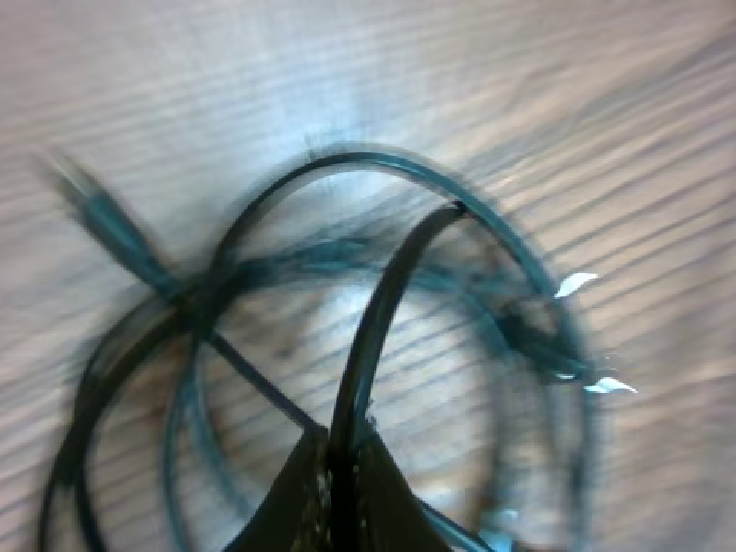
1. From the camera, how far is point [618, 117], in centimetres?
18.7
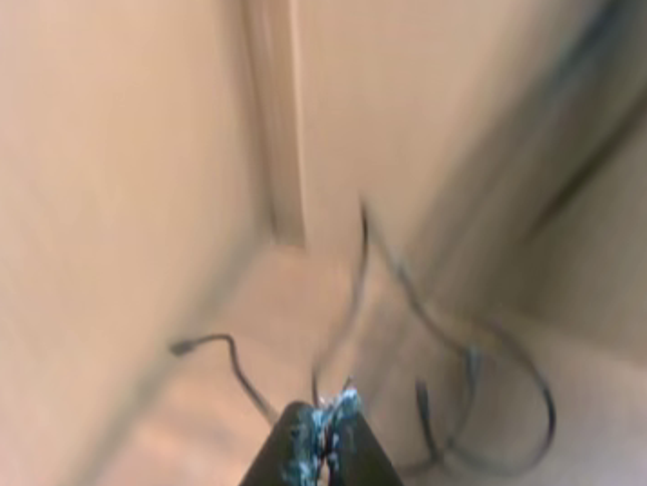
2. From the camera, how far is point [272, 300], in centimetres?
70.5
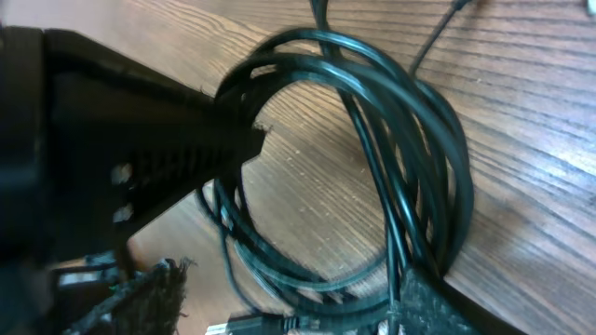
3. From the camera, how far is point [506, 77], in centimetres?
16.2
